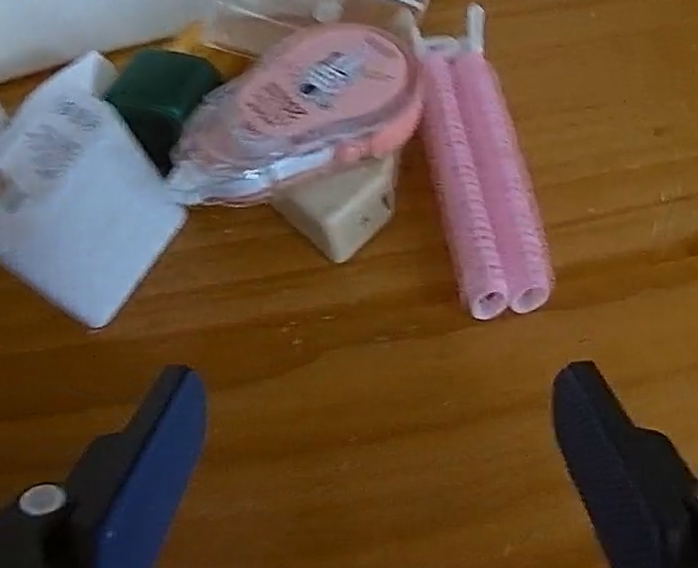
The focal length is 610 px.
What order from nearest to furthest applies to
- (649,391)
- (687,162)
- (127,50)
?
(649,391) < (687,162) < (127,50)

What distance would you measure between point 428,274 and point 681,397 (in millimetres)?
83

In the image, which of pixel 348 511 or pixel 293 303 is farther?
pixel 293 303

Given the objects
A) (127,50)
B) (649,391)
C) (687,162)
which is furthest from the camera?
(127,50)

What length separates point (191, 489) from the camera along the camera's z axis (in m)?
0.168

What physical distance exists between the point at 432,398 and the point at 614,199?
0.084m

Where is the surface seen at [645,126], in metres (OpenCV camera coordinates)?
(0.101, -0.052, 0.187)

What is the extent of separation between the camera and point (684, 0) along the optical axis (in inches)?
8.13

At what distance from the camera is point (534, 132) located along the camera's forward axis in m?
0.194

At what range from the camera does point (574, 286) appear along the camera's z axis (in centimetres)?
17.1

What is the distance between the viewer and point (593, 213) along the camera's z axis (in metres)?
0.178

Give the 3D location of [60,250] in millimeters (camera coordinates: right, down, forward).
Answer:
(-81, -8, 160)

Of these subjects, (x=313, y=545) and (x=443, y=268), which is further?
(x=443, y=268)

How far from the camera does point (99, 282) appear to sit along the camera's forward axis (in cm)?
17.9

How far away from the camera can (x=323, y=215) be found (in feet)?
0.542

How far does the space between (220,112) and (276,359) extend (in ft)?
0.237

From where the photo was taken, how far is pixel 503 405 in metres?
0.162

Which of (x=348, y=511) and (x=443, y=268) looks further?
(x=443, y=268)

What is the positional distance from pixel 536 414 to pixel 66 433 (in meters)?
0.144

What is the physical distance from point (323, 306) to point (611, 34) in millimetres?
149

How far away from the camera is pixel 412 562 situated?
15.0 cm

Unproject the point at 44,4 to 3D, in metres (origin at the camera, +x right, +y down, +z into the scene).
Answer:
(-0.127, -0.110, 0.210)
